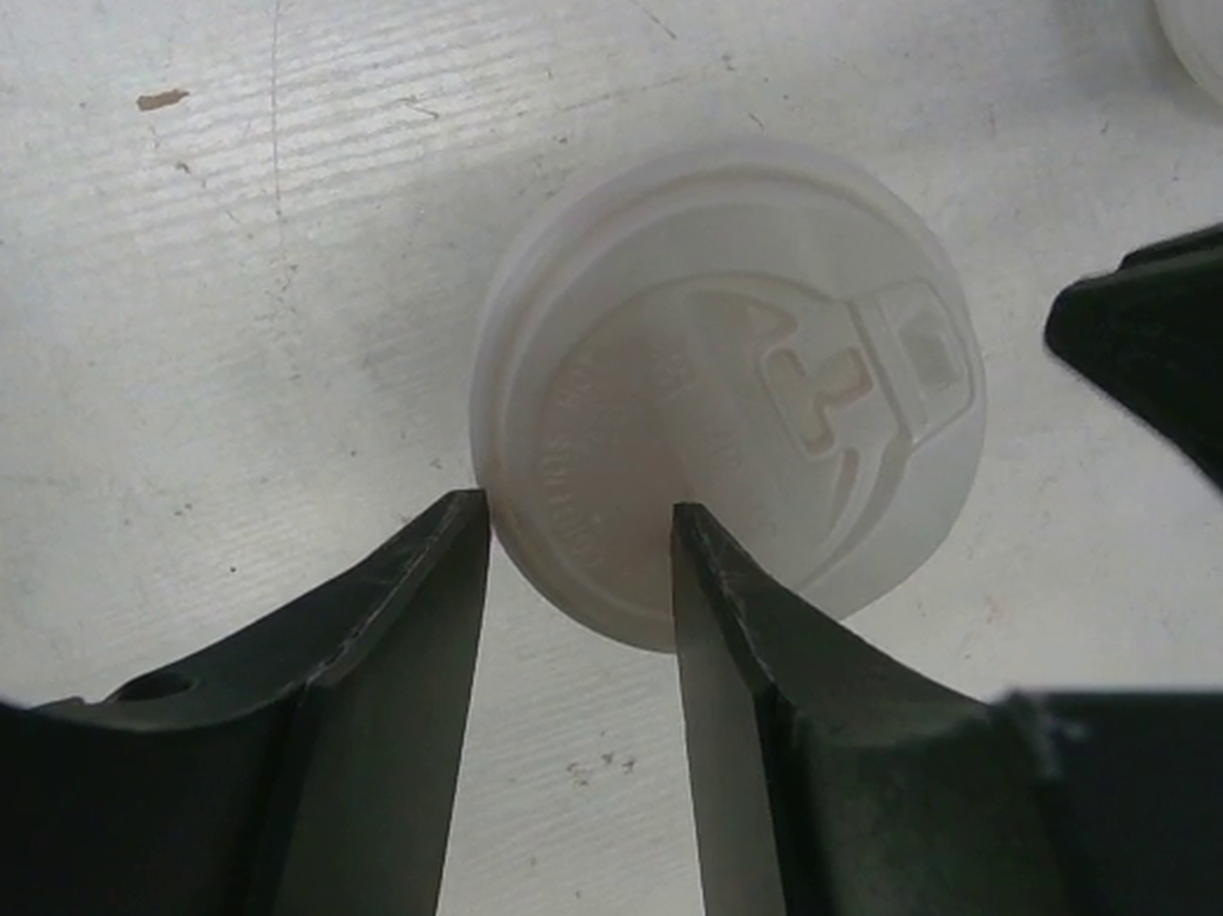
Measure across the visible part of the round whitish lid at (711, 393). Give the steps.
Physical size ≈ 8.1 cm
Edges: (472, 439), (976, 343)
Size in the image = √((976 - 472)² + (439 - 343)²) = 513 px
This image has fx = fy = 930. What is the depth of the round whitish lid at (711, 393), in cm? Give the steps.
Depth = focal length × physical size / size in the image = 930 × 8.1 / 513 = 14.7 cm
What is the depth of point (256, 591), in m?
0.267
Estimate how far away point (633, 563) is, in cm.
14.9
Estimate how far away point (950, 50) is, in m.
0.256
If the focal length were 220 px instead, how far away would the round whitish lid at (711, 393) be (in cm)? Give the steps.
Depth = focal length × physical size / size in the image = 220 × 8.1 / 513 = 3.5 cm
